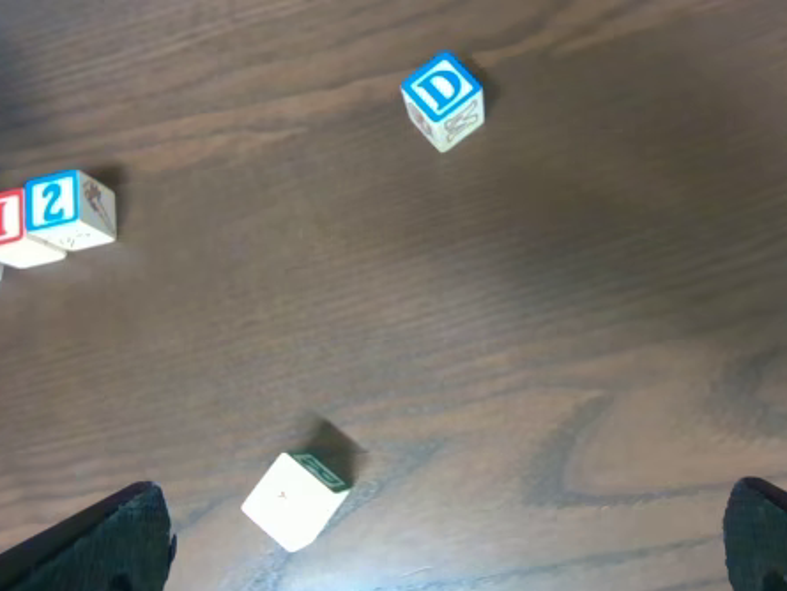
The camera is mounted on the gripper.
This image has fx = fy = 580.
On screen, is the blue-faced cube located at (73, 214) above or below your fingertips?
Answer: above
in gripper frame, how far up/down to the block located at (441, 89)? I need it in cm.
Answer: up 5.6 cm
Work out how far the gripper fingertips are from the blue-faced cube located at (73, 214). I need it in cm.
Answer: 27.6 cm
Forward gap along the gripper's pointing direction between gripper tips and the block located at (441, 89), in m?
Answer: 0.225 m
